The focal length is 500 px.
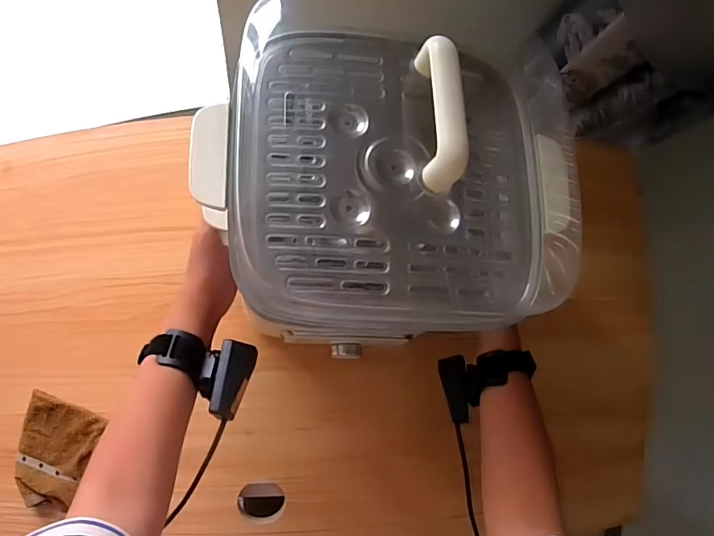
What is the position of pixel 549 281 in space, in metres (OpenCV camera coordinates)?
(0.147, 0.005, 0.357)

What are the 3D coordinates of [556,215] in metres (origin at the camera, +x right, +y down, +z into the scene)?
(0.154, -0.045, 0.360)

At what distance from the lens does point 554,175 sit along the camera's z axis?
367mm

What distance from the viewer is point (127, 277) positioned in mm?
547

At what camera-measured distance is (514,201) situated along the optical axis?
36.8 centimetres

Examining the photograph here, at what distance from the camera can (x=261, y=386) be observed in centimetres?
55.6

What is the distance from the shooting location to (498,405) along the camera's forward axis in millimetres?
453

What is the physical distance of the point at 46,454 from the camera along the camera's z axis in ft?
1.637

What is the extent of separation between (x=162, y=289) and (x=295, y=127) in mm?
314

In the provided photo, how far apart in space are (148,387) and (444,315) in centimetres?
24.1

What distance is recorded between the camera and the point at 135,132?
58.3cm

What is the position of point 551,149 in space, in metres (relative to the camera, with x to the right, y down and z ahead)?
(0.158, -0.100, 0.371)

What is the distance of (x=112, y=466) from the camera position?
31.2 centimetres

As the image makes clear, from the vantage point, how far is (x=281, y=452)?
0.563m
